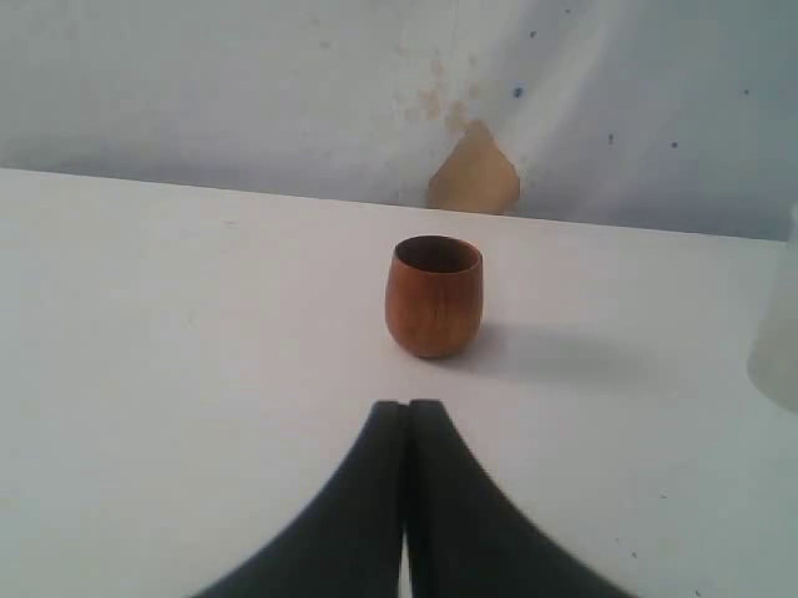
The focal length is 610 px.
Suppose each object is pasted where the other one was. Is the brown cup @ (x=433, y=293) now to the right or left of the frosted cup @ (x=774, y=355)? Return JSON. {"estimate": "right"}
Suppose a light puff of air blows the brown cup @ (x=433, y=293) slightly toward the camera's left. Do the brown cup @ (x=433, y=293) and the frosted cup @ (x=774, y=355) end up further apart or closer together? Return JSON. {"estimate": "further apart"}
